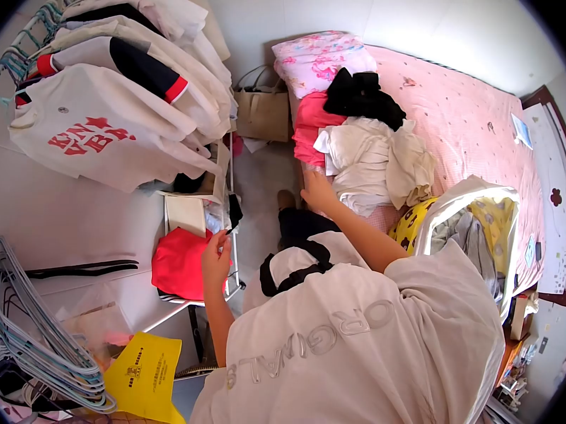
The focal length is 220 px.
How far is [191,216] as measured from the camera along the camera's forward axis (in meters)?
0.936

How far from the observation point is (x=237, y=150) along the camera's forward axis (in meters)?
1.312

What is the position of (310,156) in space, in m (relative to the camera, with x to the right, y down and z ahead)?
(0.105, -0.208, 0.796)

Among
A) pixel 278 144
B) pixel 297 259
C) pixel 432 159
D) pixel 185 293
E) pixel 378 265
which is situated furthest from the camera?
pixel 278 144

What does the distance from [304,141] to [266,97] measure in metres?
0.526

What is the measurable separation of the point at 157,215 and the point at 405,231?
3.636ft

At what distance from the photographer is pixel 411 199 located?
667 mm

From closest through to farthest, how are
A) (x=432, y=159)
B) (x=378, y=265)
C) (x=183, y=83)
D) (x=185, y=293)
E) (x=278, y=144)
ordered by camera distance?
(x=183, y=83), (x=378, y=265), (x=432, y=159), (x=185, y=293), (x=278, y=144)

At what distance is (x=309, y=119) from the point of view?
78.6cm

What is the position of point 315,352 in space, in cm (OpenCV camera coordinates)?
(3.3, 13.3, 17.4)

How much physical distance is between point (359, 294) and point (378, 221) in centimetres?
60.6

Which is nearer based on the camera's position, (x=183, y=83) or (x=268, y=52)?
(x=183, y=83)

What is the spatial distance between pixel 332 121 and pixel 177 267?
0.892 meters

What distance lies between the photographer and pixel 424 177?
645mm

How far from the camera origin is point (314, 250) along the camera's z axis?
0.450 meters

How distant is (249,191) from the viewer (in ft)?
4.411

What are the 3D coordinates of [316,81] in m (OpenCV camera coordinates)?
(0.142, -0.531, 0.760)

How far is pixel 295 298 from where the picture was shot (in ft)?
0.816

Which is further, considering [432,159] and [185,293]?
[185,293]

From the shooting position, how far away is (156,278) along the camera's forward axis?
86.1 centimetres

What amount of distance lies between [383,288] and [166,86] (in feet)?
1.467

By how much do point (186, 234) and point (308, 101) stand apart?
820mm
